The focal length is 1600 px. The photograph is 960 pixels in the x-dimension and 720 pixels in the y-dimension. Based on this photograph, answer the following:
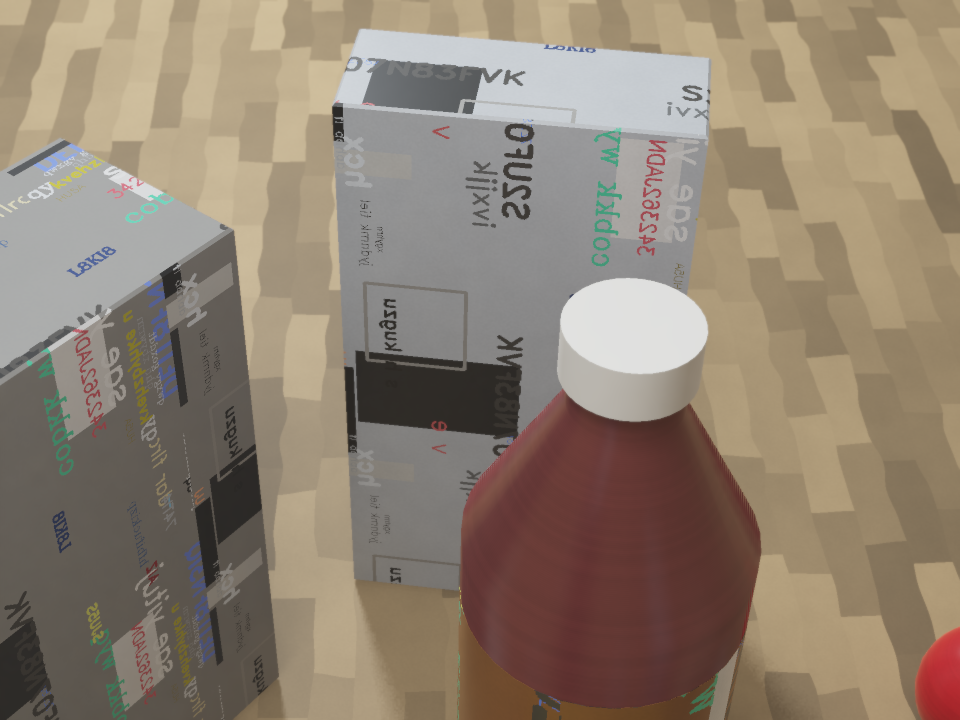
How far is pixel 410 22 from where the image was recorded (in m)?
0.817

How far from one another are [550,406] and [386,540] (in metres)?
0.190

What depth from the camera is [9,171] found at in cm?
40.6

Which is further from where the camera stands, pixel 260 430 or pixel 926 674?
pixel 260 430

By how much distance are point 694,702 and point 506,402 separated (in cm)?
13.7

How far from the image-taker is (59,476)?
37.8 cm

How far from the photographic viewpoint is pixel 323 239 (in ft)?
2.233

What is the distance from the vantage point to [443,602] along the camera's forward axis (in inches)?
21.03

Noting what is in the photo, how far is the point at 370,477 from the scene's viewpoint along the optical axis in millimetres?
506

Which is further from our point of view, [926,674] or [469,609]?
[926,674]

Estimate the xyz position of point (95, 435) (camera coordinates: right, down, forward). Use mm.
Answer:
(-92, 18, 382)

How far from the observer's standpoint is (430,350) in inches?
18.40

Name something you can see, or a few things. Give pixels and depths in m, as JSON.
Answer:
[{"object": "box", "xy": [487, 252], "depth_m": 0.441}]

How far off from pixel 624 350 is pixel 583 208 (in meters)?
0.114

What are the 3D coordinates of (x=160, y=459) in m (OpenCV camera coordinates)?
(-0.081, 0.025, 0.407)

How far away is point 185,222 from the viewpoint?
392 millimetres

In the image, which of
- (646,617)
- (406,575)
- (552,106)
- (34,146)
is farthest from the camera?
(34,146)

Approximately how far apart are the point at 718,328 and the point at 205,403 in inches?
11.21
